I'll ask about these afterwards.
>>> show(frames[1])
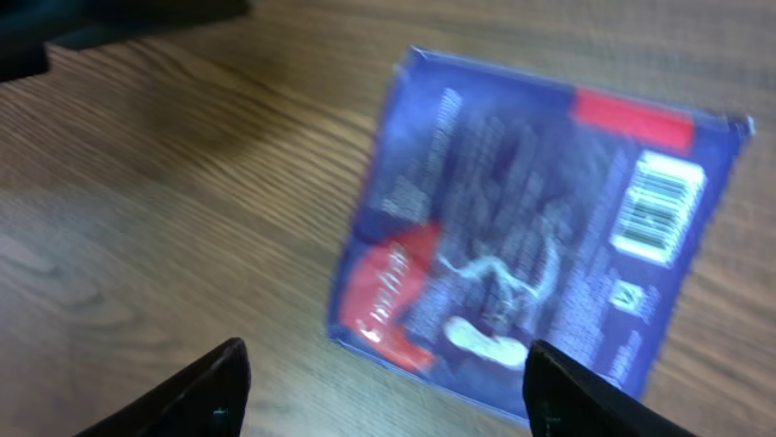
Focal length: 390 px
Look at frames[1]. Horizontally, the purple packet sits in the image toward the right.
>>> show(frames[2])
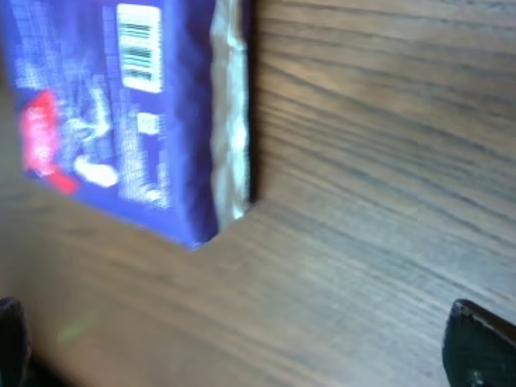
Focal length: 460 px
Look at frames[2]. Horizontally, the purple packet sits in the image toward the left.
